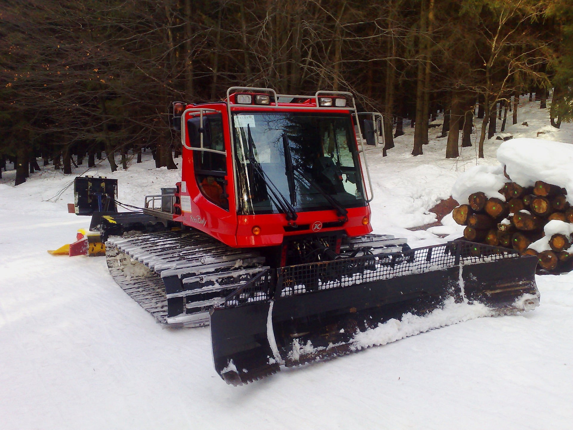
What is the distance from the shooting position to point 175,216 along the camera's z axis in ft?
21.1

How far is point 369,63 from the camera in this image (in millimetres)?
22703

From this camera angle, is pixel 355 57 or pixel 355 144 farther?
pixel 355 57

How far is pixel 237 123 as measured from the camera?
484cm

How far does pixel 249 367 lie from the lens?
3584mm

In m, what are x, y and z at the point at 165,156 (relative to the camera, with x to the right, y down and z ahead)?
(-5.70, -2.77, 22.08)

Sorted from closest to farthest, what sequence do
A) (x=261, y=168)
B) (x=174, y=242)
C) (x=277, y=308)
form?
(x=277, y=308), (x=261, y=168), (x=174, y=242)

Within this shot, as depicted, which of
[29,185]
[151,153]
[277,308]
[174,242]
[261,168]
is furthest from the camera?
[151,153]

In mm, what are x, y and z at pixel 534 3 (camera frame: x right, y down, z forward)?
(8792, -7482, 16641)

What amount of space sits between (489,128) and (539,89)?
191 inches

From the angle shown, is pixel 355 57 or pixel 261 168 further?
pixel 355 57

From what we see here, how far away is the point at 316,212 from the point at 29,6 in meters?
17.2

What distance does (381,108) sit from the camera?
1658 cm

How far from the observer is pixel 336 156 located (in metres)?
5.35

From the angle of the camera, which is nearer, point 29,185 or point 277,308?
point 277,308

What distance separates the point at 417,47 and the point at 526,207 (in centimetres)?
1287

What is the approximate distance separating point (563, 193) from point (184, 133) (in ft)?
16.9

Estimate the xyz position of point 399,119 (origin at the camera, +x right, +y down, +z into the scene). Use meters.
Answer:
(6.80, -5.77, 28.38)

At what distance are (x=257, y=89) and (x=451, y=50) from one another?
14.3m

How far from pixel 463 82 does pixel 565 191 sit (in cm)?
1233

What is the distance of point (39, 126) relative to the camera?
26844 millimetres

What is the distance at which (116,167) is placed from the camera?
969 inches

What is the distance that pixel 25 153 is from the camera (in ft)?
90.4
